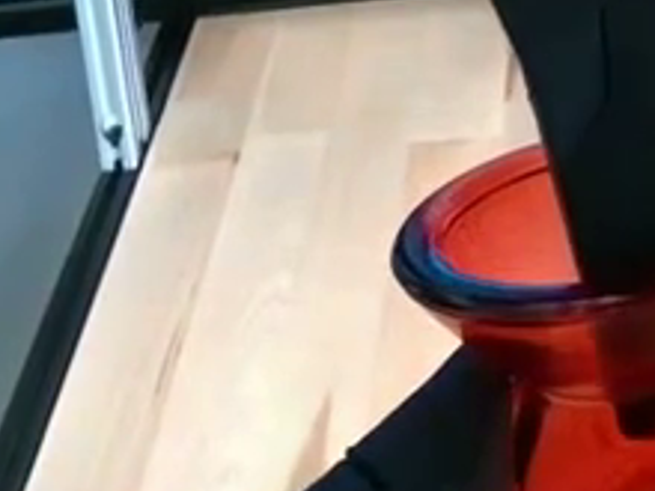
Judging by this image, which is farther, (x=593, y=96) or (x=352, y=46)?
(x=352, y=46)

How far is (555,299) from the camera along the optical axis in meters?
0.085

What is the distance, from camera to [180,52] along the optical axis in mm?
568

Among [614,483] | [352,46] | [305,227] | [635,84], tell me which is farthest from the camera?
[352,46]

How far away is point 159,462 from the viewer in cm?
41.6

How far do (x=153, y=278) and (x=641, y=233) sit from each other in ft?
1.327

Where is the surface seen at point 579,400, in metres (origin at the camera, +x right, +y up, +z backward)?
(0.025, -0.016, -0.094)

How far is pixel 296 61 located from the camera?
532mm

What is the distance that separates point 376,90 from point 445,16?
2.34 inches

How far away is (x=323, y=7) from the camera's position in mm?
551

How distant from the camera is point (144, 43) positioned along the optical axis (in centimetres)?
58.1

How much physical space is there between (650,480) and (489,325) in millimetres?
29

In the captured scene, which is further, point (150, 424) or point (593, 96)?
point (150, 424)

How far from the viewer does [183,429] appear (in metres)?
0.422

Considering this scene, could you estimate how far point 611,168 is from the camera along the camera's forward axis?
0.082 meters

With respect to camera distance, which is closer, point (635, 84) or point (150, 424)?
point (635, 84)

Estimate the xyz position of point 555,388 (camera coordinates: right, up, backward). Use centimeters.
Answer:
(2.2, -1.4, -9.3)

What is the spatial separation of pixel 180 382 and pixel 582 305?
0.365m

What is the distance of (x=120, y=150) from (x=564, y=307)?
46.3cm

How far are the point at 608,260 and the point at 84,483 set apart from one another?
1.211 ft

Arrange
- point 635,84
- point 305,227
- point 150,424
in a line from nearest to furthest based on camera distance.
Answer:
1. point 635,84
2. point 150,424
3. point 305,227

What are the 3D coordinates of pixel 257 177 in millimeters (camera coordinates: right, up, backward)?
(-31, 34, -491)

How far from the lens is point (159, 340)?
45.3cm
